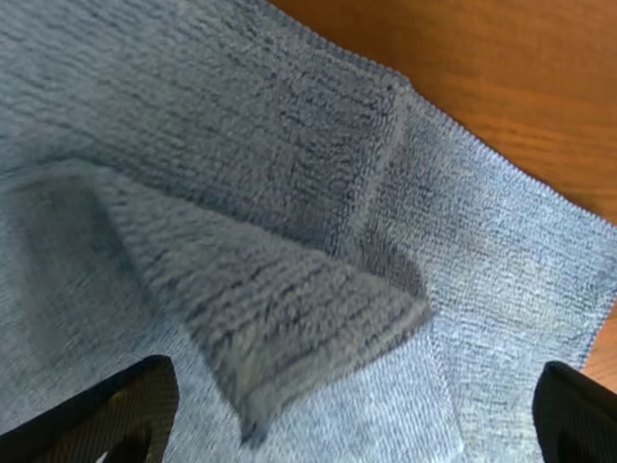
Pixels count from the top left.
The Euclidean distance from the gripper fingertips to the cloth near 190,94 is 8.7 centimetres.
